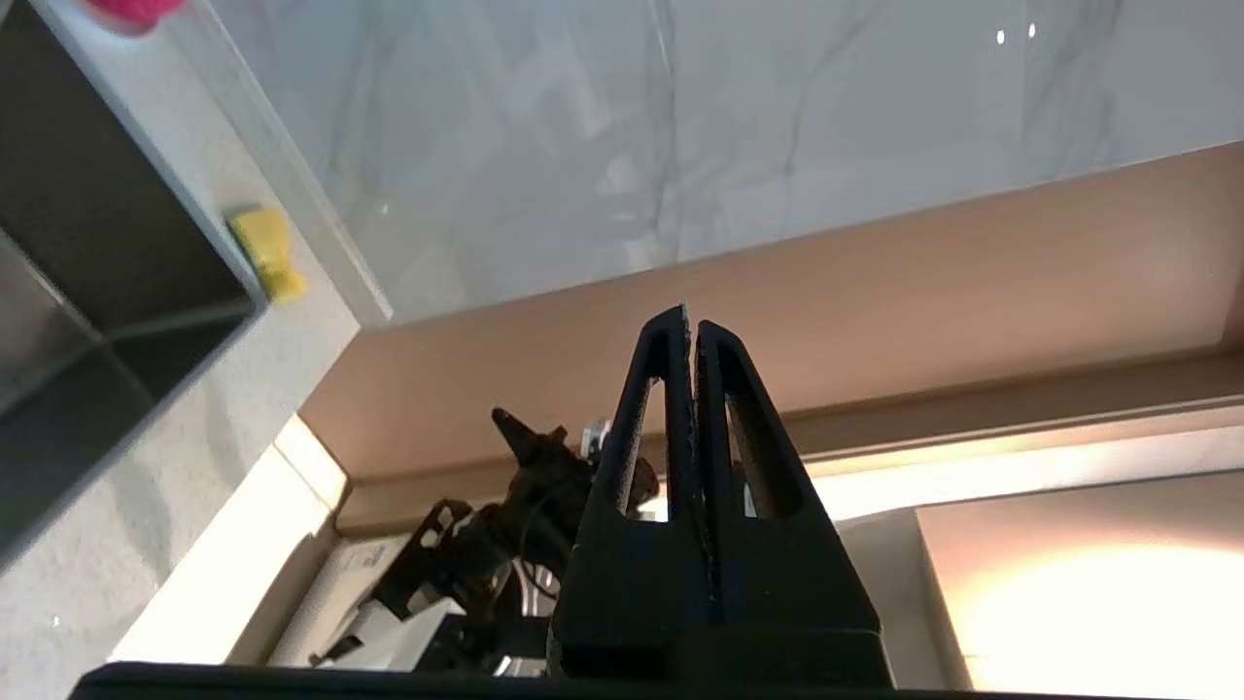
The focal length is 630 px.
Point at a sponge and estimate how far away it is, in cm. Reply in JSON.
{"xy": [267, 254], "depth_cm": 68.5}
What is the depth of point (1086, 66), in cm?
55.0
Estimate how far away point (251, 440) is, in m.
0.626
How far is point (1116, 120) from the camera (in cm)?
56.8
